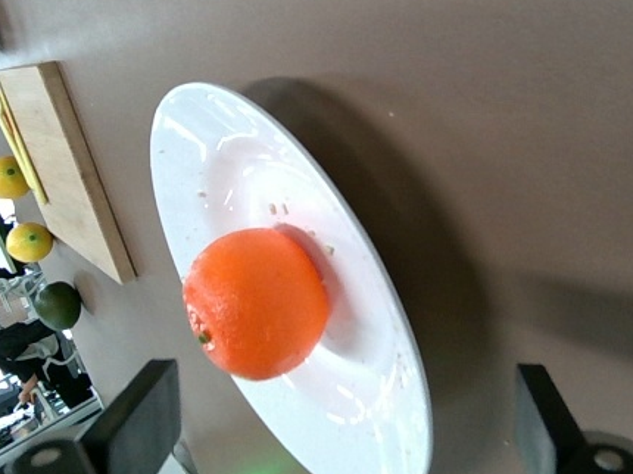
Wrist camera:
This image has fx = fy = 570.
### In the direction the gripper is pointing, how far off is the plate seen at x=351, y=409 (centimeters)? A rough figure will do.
13 centimetres

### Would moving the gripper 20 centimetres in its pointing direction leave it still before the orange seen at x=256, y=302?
nope

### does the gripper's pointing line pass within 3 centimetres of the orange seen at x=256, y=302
nope

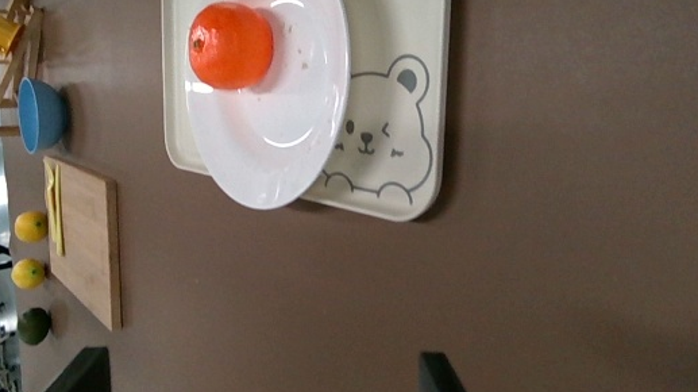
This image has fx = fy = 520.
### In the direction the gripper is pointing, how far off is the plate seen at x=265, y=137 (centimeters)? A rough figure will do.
32 centimetres

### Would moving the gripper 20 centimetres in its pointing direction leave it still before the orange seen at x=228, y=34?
yep

